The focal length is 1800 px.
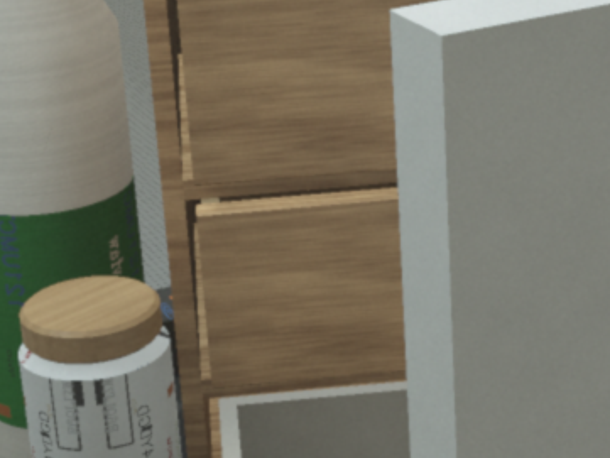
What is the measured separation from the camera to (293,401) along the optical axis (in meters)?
0.83

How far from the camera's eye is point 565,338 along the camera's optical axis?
0.34 m

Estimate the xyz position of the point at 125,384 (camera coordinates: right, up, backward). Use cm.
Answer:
(-7.3, -6.4, -74.3)

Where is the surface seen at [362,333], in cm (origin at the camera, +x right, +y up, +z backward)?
(2.5, -4.5, -78.1)

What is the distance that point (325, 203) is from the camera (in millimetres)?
757

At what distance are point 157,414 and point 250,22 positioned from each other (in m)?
0.17

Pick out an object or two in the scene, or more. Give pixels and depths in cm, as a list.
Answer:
- bottle (31, 137): 83.8 cm
- jar (105, 440): 74.8 cm

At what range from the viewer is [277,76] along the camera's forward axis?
734 mm

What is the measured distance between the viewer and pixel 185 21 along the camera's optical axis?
723 millimetres

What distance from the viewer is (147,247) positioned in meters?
2.84

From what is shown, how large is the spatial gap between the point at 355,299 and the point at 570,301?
0.43 metres

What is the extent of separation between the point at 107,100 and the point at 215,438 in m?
0.20

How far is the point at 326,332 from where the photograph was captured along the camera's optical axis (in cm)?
77.9

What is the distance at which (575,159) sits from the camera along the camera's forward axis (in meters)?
0.33

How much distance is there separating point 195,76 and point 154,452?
0.523 feet
